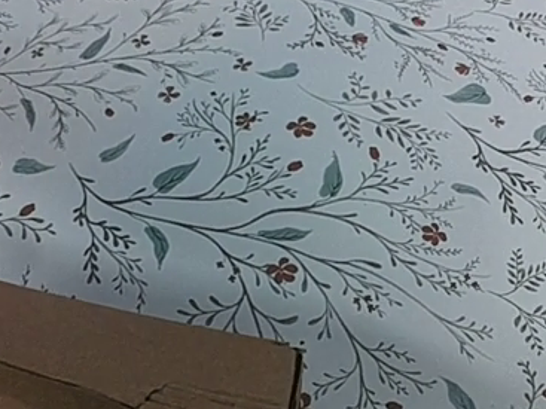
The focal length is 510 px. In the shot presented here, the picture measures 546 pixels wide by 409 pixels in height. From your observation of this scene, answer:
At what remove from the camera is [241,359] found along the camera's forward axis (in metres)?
0.156

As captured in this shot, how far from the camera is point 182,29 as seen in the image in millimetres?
365

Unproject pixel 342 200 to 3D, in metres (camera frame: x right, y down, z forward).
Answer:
(0.040, -0.003, 0.290)

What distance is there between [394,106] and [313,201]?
0.091 metres

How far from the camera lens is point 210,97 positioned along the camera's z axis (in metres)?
0.331

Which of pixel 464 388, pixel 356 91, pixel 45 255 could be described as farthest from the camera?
pixel 356 91

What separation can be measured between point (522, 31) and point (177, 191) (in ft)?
0.975

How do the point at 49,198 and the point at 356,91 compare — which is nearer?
the point at 49,198

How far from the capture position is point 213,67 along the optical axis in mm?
344

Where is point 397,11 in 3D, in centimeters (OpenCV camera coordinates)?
(9.6, -15.3, 37.1)

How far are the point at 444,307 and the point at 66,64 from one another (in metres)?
0.311

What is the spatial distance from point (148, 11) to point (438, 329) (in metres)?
0.315

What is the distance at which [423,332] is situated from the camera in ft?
0.824

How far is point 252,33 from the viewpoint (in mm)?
359

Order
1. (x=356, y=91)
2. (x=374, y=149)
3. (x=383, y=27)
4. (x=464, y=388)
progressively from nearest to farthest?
(x=464, y=388) < (x=374, y=149) < (x=356, y=91) < (x=383, y=27)

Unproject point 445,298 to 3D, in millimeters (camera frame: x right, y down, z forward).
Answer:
(93, 50, 260)

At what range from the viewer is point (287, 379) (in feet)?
0.486

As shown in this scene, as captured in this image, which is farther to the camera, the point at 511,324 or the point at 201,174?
the point at 201,174

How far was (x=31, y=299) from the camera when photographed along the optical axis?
170mm

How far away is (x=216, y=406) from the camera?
0.130 meters

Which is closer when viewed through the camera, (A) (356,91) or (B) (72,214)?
(B) (72,214)

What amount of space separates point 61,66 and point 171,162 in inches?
5.31

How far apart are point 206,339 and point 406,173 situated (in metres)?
0.181
